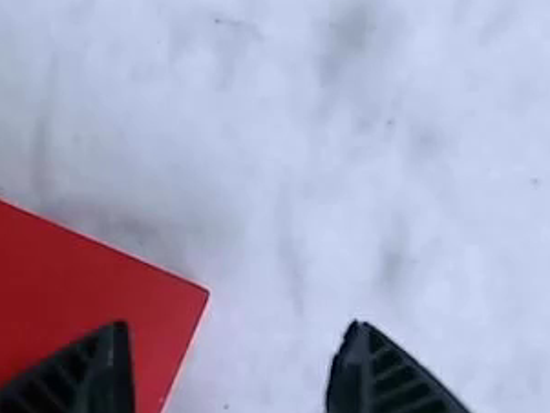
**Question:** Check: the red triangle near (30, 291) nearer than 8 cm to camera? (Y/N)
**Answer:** N.

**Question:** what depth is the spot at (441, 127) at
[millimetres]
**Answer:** 165 mm.

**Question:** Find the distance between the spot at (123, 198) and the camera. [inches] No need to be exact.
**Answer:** 6 in.

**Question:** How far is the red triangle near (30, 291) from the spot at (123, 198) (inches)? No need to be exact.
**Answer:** 1 in.

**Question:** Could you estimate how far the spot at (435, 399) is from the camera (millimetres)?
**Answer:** 109 mm.

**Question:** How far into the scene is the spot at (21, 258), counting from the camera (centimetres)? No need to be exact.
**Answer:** 15 cm.

